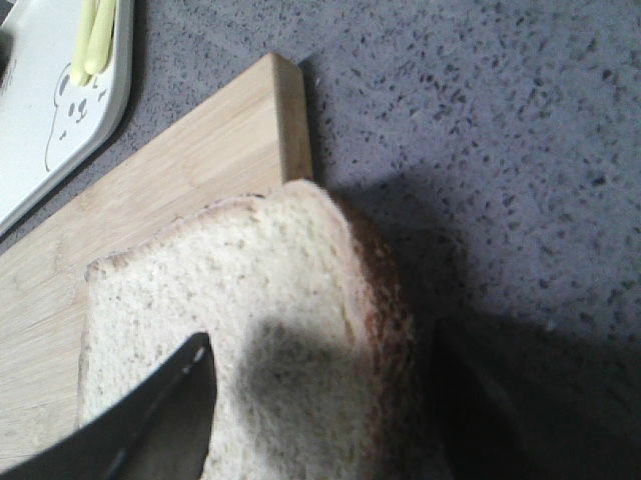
### The spot at <518, 75> or the spot at <384, 170>, farther from camera? Answer in a sentence.
The spot at <384, 170> is the more distant one.

### Please estimate how far the spot at <384, 170> lies from the spot at <449, 71>. Give it in inches. Tell me briefly.
1.4 in or so.

### The spot at <449, 71> and the spot at <525, 337>: which one is nearer to the camera? Answer in a sentence.
The nearer one is the spot at <525, 337>.

### How far does the spot at <453, 440> lie from the point of view of this shot? Give it in inches. Tell me briefly.
Approximately 4.1 in.

